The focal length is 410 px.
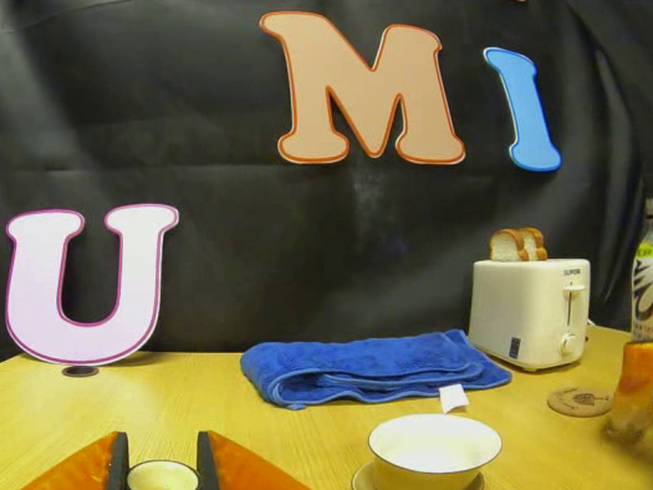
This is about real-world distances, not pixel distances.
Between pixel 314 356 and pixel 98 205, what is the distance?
45.2 centimetres

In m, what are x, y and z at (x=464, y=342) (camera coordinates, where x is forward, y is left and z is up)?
(0.639, -0.247, -0.176)

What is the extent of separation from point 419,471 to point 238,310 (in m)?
0.510

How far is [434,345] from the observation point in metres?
0.590

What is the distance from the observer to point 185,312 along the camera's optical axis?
62.7 centimetres

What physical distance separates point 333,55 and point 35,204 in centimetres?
61.3

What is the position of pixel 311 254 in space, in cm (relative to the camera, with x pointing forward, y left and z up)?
(66.8, 2.4, -1.7)

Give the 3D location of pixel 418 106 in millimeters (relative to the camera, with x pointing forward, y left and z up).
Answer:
(689, -189, 278)

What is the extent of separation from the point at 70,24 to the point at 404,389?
892 mm

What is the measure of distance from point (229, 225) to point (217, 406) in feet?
1.118

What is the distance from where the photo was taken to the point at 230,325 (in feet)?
2.119

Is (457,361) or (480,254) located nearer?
(457,361)

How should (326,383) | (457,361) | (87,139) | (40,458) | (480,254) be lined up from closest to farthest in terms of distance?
(40,458) → (326,383) → (457,361) → (87,139) → (480,254)

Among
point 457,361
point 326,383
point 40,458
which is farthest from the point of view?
point 457,361

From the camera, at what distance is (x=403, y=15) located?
69.6 centimetres

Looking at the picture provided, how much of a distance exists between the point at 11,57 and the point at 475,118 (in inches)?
36.74

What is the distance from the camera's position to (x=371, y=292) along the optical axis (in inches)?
27.38

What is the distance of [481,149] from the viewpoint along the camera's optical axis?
0.739 metres

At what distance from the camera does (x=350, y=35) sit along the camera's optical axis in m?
0.660

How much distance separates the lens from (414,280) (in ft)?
2.338

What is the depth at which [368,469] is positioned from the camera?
246 millimetres

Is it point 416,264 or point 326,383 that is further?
point 416,264

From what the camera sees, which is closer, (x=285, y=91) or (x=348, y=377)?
(x=348, y=377)
